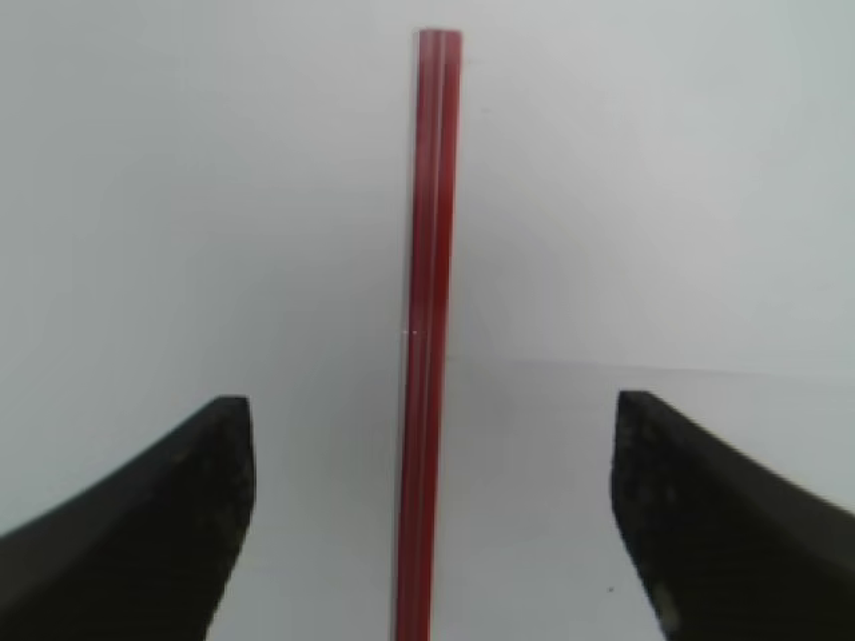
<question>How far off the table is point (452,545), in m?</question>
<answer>0.00</answer>
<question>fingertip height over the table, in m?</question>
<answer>0.06</answer>
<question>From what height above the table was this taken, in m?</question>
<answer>0.17</answer>
